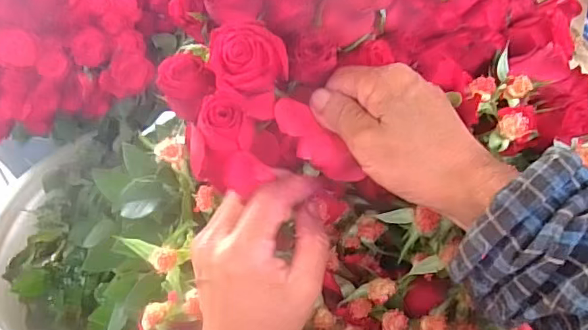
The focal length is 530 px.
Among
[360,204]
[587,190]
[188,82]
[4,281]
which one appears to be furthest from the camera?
[4,281]

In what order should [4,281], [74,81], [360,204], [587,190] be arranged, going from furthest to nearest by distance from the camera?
[4,281] > [74,81] > [360,204] > [587,190]

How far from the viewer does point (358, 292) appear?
35.0 centimetres

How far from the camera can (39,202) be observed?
891mm

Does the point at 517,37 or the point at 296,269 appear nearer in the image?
the point at 296,269

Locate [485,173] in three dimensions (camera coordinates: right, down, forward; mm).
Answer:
(94, 4, 258)

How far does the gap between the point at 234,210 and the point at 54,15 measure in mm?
544

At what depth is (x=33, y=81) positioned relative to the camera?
69.0 centimetres

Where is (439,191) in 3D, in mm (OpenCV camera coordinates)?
(74, 13, 266)

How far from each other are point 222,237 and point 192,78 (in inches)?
4.11

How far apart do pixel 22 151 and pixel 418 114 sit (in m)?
1.036

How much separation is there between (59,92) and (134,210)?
0.352m

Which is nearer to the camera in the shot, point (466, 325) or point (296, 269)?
point (296, 269)

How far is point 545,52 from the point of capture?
34.4 centimetres

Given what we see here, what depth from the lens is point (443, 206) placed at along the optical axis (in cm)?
26.7

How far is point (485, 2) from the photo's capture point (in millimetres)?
388

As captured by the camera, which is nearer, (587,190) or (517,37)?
(587,190)

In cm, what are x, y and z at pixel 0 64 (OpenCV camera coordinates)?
(-36.4, -12.5, 67.2)

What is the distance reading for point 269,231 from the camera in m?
0.284

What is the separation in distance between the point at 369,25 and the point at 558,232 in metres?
0.180

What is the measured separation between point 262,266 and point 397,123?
0.104 meters

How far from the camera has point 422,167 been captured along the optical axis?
27.0cm

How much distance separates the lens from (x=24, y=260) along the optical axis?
2.763 feet
